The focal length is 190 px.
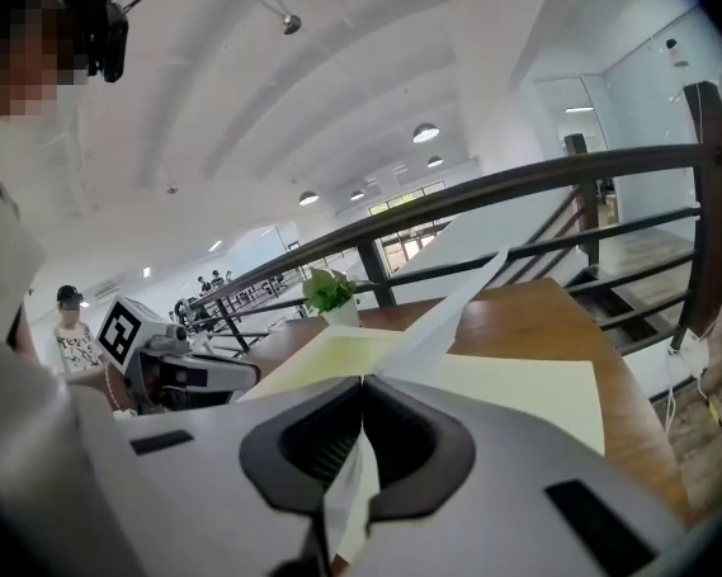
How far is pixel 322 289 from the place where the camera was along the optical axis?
0.507m

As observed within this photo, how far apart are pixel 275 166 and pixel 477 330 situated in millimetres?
5253

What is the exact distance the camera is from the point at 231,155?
2.986 meters

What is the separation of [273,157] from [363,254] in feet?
15.043

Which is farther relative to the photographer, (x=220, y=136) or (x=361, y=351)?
(x=220, y=136)

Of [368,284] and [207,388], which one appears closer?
[207,388]

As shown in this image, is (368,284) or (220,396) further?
(368,284)

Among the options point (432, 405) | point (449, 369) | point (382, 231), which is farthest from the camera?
point (382, 231)

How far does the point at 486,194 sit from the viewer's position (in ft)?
1.368

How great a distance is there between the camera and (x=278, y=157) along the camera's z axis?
3699 millimetres

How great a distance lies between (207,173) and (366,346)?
196.40 inches

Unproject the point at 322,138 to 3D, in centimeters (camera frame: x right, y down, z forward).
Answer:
(-84.9, -331.1, 355.8)

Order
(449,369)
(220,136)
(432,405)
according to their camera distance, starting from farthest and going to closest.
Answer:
(220,136) > (449,369) > (432,405)

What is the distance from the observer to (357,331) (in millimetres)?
422

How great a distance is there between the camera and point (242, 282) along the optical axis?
1.006 meters

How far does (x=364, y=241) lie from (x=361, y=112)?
4133 mm

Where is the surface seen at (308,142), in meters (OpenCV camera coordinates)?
(-1.156, -3.220, 3.549)

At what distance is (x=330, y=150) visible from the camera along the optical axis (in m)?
4.023

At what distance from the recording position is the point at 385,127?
3627mm

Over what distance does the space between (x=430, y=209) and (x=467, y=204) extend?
0.102 m

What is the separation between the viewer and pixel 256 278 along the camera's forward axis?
934 millimetres

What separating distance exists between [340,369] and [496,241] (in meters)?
1.999

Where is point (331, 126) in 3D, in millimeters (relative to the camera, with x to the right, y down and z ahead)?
(-613, -3372, 3245)
